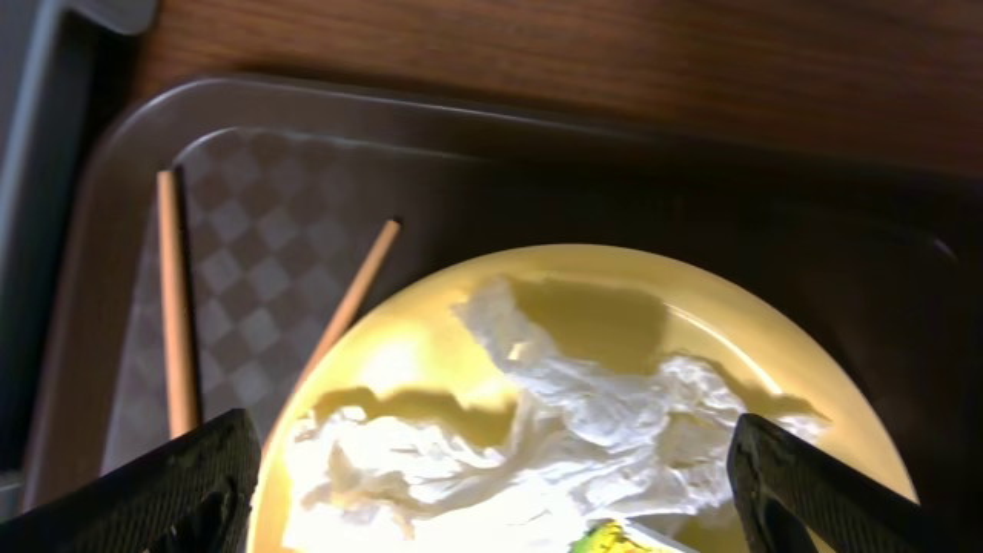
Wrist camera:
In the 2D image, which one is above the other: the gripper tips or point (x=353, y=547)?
the gripper tips
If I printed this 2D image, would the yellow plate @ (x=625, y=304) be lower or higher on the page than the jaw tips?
higher
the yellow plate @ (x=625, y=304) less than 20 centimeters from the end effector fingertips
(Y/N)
Y
